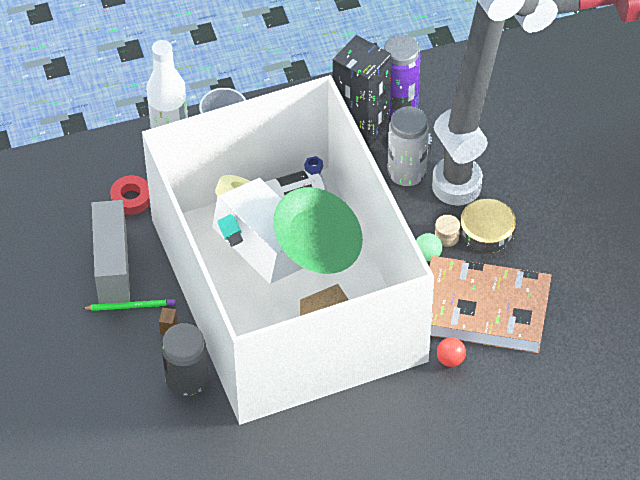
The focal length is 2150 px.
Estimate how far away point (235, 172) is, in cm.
334.0
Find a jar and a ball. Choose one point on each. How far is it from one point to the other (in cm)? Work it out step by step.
Jar: at (404, 71), depth ≈ 337.7 cm
Ball: at (429, 245), depth ≈ 328.5 cm
Difference in the image plane ≈ 27.5 cm
Depth difference = 337.7 − 328.5 = 9.2 cm
Straight-line distance = √(difference in the image plane² + depth difference²) = √(27.5² + 9.2²) = 29.0 cm
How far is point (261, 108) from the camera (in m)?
3.241
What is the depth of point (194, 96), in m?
4.413
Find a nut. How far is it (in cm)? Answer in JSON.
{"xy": [313, 168], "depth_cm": 332.1}
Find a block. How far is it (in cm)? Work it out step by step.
Pixel: (110, 252)
Opposite edges: (107, 201), (113, 302)
Size in pixels = √((113 − 107)² + (302 − 201)²) = 101 px
Real size ≈ 15.6 cm
Distance = focal length × real size / size in pixels = 2150 × 15.6 / 101 = 332.1 cm
